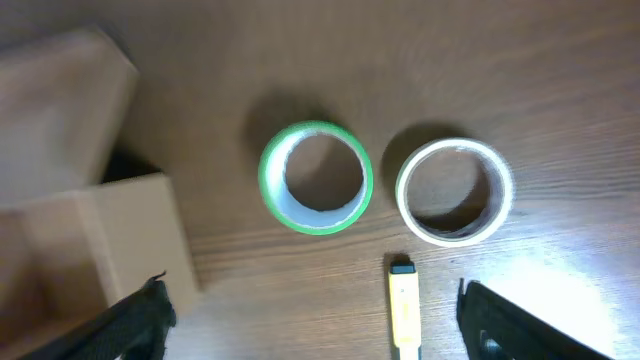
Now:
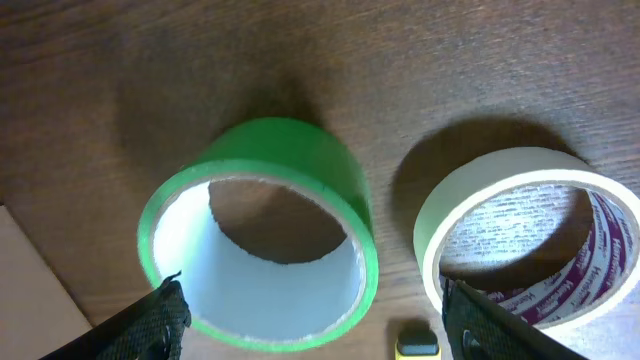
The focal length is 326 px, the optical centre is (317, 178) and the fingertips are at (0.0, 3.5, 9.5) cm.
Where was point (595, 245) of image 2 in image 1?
[491, 193]
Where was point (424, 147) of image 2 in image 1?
[397, 138]
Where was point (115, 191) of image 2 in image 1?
[234, 165]
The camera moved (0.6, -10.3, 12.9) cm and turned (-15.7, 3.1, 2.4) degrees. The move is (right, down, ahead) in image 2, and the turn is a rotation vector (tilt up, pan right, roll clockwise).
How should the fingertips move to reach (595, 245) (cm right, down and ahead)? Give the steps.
Match in image 1: (491, 193)
Lens distortion: small
Without the rotation = (491, 193) rotated by (15.7, -3.1, -2.4) degrees = (472, 96)
Shift in y = 96 - 245 = -149 px
Pixels from centre = 96 - 178 = -82 px
Depth = (focal length * move down - pixels from centre * move ahead) / shift = (326 * (-10.3) - (-82) * 12.9) / (-149) = (-3357.8 - (-1057.8)) / (-149) = -2300 / (-149) = 15.4 cm
Right of the camera ≈ 13.4 cm
Down from the camera ≈ 3.2 cm
From the fingertips = (right, down, depth) - fingertips = (13.4, 3.2, 15.4) - (0.0, 3.5, 9.5) = (13.4, -0.3, 5.9) cm
Between the fingers? no
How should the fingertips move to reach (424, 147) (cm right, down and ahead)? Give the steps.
Match in image 1: (397, 138)
Lens distortion: small
Without the rotation = (397, 138) rotated by (15.7, -3.1, -2.4) degrees = (380, 39)
Shift in y = 39 - 147 = -108 px
Pixels from centre = 39 - 178 = -139 px
Depth = (focal length * move down - pixels from centre * move ahead) / shift = (326 * (-10.3) - (-139) * 12.9) / (-108) = (-3357.8 - (-1793.1)) / (-108) = -1564.7 / (-108) = 14.5 cm
Right of the camera = (x - centre x) * depth / focal length = (424 - 317) * 14.5 / 326 = 4.8 cm
Down from the camera = (y - centre y) * depth / focal length = (147 - 178) * 14.5 / 326 = -1.4 cm
From the fingertips = (right, down, depth) - fingertips = (4.8, -1.4, 14.5) - (0.0, 3.5, 9.5) = (4.8, -4.9, 5.0) cm
Between the fingers? no
